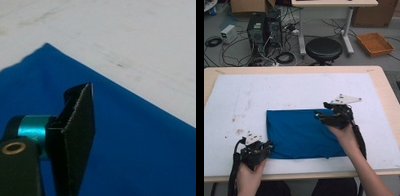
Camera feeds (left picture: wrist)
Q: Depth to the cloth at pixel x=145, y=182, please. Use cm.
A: 17.7 centimetres
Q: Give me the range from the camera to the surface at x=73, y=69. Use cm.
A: 28.6 centimetres
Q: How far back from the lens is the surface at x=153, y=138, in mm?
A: 200 millimetres
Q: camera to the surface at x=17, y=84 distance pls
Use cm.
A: 27.8 centimetres
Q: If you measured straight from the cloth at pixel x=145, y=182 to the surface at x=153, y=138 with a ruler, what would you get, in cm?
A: 3.8 centimetres
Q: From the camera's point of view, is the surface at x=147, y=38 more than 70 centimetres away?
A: no
